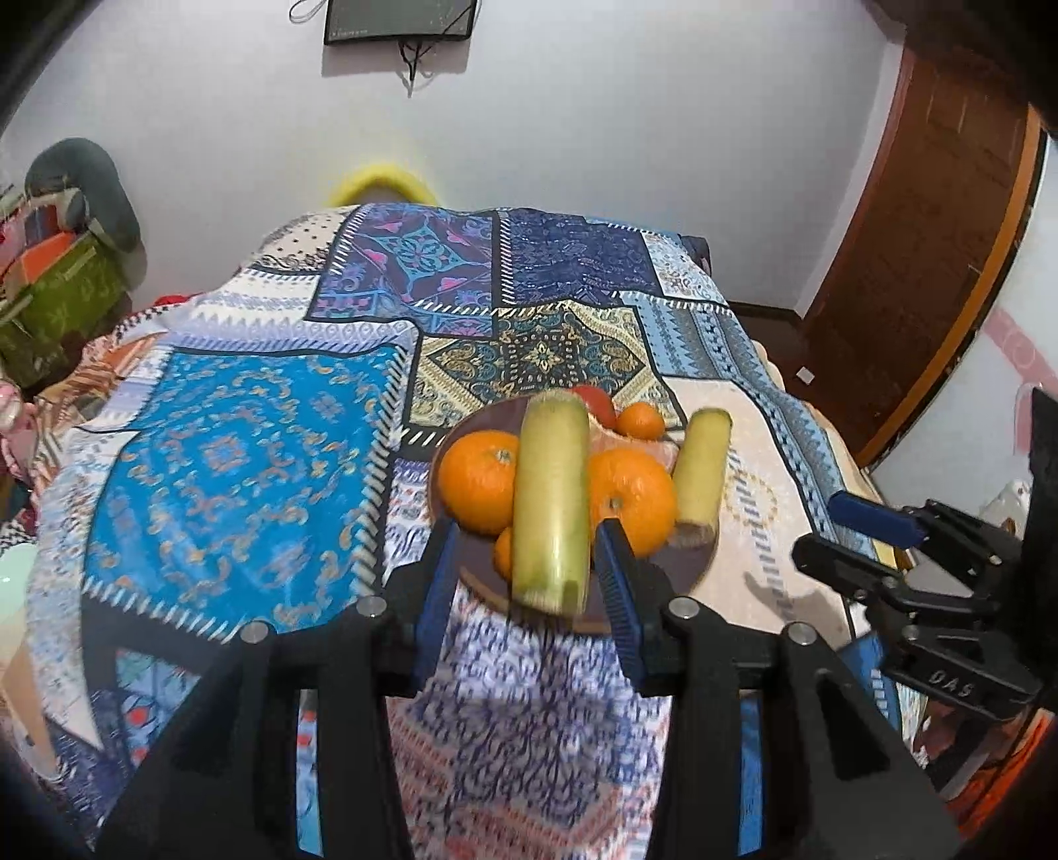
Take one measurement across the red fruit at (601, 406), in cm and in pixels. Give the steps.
Physical span: about 3.7 cm
Edges: (582, 384), (615, 423)
Span in pixels = sqrt((615 - 582)^2 + (423 - 384)^2) = 51 px
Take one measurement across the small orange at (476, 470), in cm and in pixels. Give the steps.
Physical span: about 5.7 cm
Edges: (472, 531), (480, 431)
Span in pixels = sqrt((480 - 472)^2 + (531 - 431)^2) = 100 px
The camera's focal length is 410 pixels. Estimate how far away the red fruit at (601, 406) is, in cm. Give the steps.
Depth = focal length * physical span / span in pixels = 410 * 3.7 / 51 = 29.7 cm
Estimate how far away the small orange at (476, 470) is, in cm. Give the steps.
Depth = focal length * physical span / span in pixels = 410 * 5.7 / 100 = 23.4 cm
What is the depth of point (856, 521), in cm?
15.5
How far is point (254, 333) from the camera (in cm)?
32.2
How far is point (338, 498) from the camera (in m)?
0.225
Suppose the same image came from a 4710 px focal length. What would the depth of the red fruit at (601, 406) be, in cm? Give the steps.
Depth = focal length * physical span / span in pixels = 4710 * 3.7 / 51 = 341.7 cm
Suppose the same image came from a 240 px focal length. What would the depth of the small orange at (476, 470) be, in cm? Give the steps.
Depth = focal length * physical span / span in pixels = 240 * 5.7 / 100 = 13.7 cm
